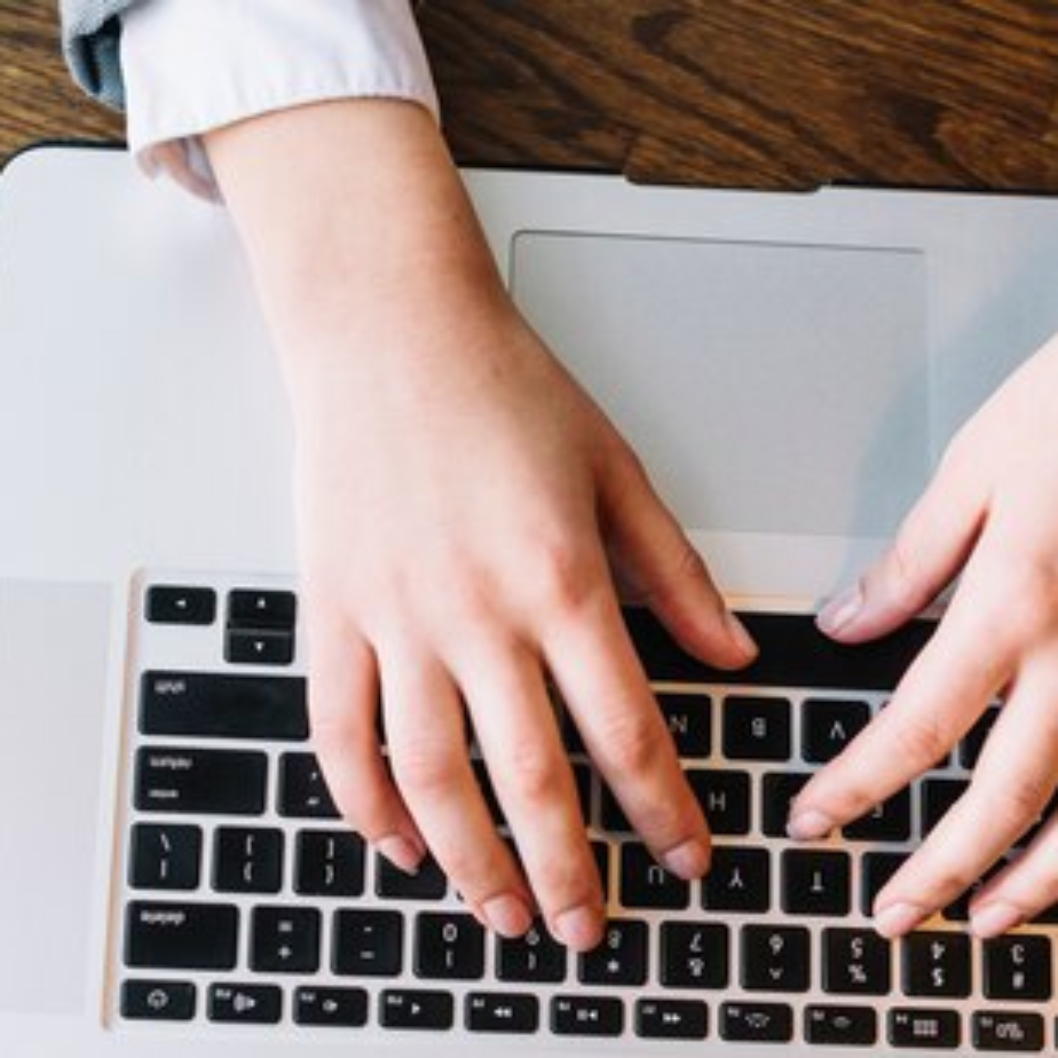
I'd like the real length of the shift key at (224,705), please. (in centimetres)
4.0
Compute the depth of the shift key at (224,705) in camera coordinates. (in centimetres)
68.4
